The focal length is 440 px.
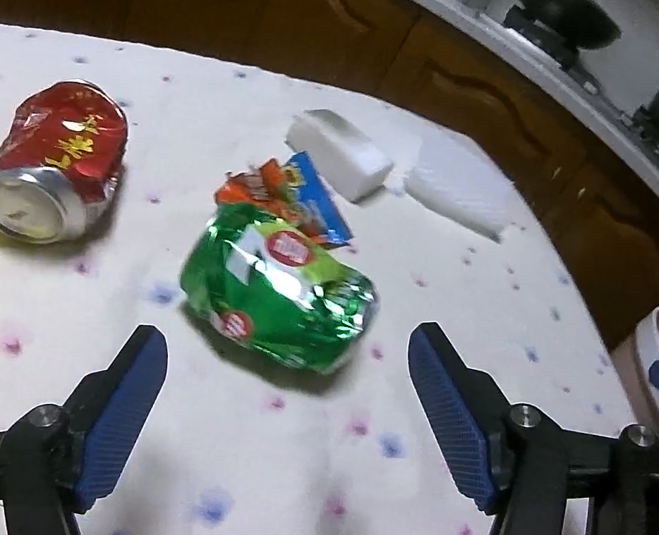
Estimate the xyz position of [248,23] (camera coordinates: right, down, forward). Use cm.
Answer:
(-19.9, -62.1, 97.3)

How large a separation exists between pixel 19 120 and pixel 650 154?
1.10 m

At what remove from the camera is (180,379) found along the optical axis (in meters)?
0.19

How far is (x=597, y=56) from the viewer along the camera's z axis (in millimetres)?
1050

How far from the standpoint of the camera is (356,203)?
1.111 feet

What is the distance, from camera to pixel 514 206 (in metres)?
0.47

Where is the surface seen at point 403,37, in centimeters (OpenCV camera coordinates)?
(17.0, -48.4, 82.9)

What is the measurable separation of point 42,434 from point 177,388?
4.87 inches

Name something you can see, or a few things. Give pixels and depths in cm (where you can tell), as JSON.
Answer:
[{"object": "wok", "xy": [563, 17], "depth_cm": 81.6}, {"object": "white foam net", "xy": [457, 186]}, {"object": "bin", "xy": [646, 400]}, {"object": "white foam block", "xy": [341, 154], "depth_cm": 32.5}, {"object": "crushed red can", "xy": [58, 172], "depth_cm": 16.6}, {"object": "crushed green can", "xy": [281, 295], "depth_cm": 19.3}]

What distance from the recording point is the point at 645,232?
0.75 metres

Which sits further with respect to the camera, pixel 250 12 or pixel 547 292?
pixel 250 12

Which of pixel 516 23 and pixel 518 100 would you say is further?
pixel 516 23

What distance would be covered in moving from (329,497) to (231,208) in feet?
0.48

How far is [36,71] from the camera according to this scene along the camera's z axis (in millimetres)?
272

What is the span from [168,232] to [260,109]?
7.11 inches

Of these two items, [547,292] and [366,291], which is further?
[547,292]

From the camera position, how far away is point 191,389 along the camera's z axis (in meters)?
0.19

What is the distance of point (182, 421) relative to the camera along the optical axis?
0.18 meters
